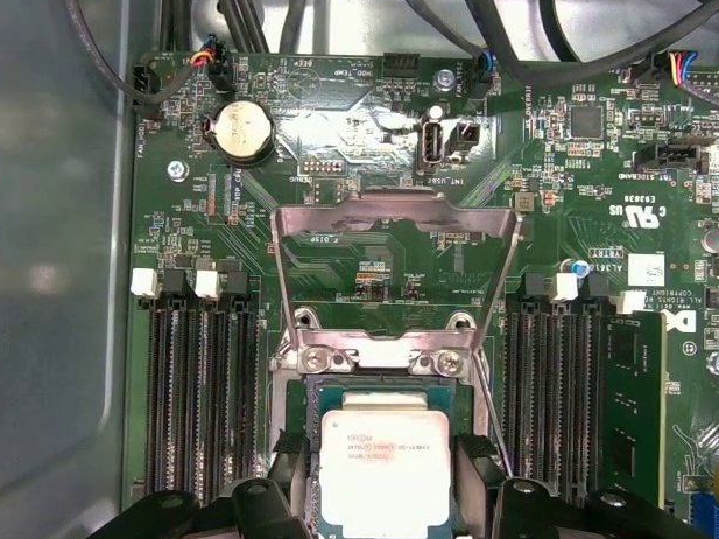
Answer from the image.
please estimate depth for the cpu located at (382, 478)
15.2 cm.
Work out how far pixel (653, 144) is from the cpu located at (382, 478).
15.3 cm.
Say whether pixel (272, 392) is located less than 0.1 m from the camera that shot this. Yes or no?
No.
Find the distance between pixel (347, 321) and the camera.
16.4 cm.
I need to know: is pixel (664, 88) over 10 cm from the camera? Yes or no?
Yes.
